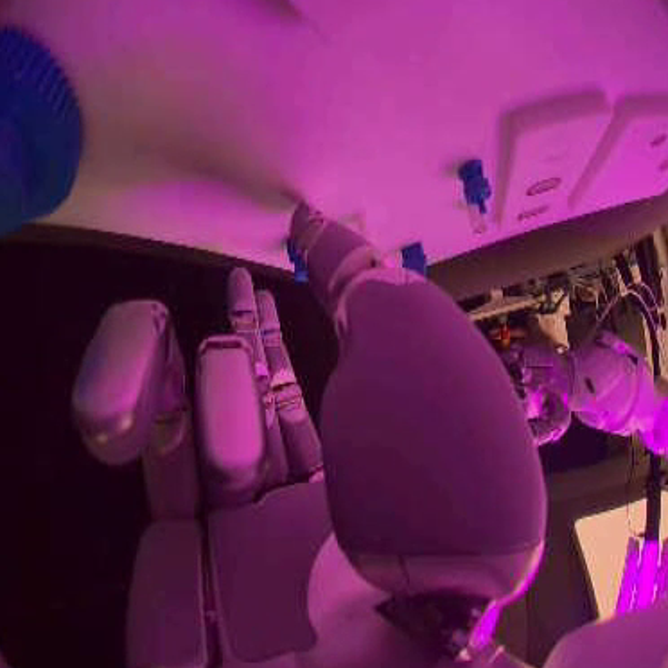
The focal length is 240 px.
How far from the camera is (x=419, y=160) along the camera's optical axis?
9.8cm

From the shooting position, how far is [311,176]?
0.321ft

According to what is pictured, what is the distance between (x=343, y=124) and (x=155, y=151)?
66 mm

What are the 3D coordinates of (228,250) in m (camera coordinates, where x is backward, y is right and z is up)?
(-0.135, -0.063, 0.040)

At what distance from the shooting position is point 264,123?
0.220ft

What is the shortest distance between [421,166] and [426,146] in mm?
13

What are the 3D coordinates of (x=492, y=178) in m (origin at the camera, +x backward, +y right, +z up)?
(-0.111, 0.091, 0.071)

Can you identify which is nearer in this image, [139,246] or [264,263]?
[139,246]

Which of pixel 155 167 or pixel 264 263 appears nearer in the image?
pixel 155 167

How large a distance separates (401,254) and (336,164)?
4.96 inches

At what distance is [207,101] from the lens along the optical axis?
0.174 ft

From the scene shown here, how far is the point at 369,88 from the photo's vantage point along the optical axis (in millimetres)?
62

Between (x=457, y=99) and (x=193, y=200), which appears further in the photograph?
(x=193, y=200)

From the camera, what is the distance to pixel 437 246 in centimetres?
20.5

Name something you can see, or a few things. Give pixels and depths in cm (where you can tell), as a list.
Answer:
- small blue peg (474, 185): 10.0 cm
- board (446, 54)
- blue gear (6, 131)

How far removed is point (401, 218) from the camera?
14.7 centimetres

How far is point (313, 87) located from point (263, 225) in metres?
0.07

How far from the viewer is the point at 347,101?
66 millimetres
